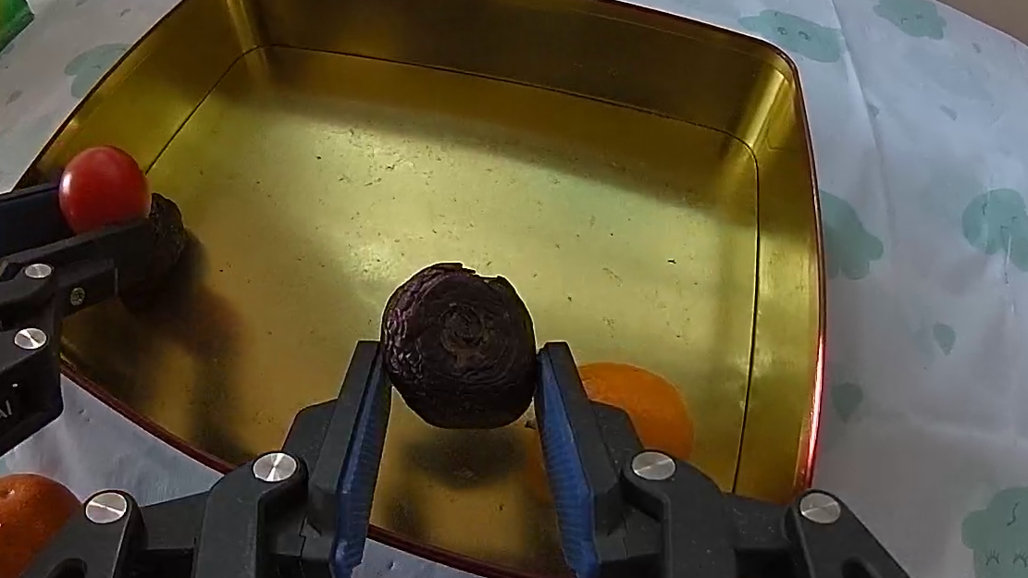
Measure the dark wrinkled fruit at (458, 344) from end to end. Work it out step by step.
Real size ≈ 3.3 cm
Edges: (458, 264), (458, 427)
Size in the image = 427 - 264 = 163 px
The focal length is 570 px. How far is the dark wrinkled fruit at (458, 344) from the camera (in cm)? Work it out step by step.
Depth = focal length * real size / size in the image = 570 * 3.3 / 163 = 11.5 cm
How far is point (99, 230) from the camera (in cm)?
13.2
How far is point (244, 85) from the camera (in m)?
0.241
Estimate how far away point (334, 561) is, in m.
0.063
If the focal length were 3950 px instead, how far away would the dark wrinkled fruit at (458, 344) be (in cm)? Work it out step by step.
Depth = focal length * real size / size in the image = 3950 * 3.3 / 163 = 80.0 cm
